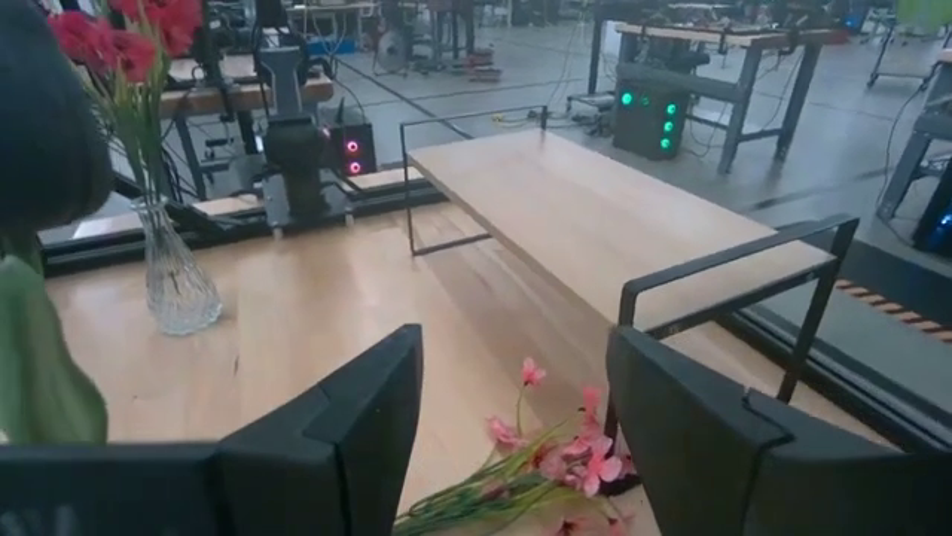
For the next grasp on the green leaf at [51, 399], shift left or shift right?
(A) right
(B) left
B
